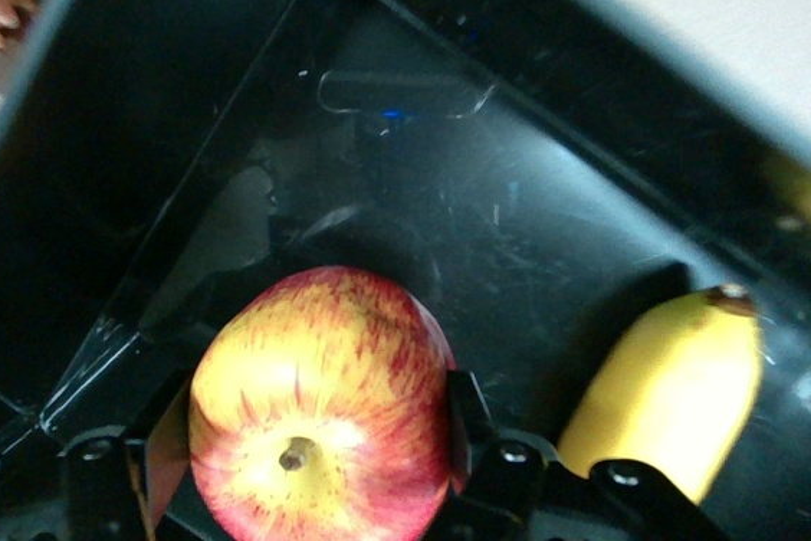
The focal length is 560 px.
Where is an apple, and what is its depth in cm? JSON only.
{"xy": [319, 419], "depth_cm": 12.4}
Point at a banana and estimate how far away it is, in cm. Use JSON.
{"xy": [669, 400], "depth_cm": 16.5}
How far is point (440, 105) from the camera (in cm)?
19.0
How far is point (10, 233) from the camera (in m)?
0.12
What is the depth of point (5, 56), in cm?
20.3
